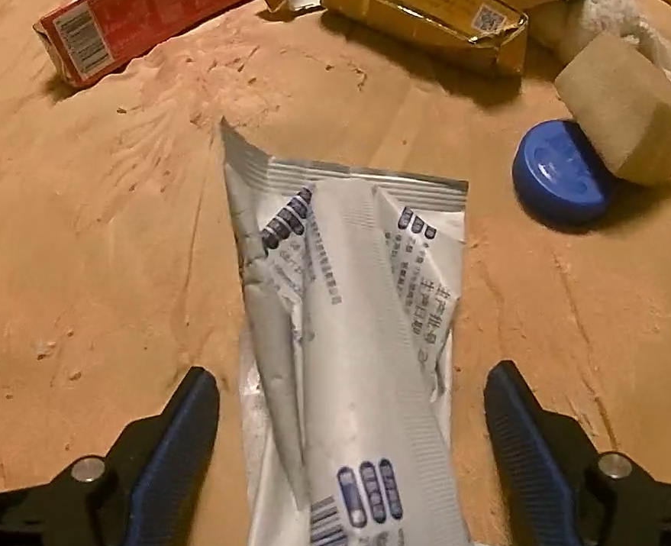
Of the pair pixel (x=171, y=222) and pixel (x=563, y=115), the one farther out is pixel (x=563, y=115).
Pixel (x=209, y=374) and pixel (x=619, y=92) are 145 mm apart.
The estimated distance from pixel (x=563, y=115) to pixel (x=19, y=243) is 208 mm.
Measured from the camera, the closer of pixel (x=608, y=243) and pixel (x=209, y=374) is pixel (x=209, y=374).
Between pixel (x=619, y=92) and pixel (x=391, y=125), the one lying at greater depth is pixel (x=391, y=125).
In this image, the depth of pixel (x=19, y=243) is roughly 137 mm.
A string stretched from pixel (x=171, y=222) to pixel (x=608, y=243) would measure 136 mm.
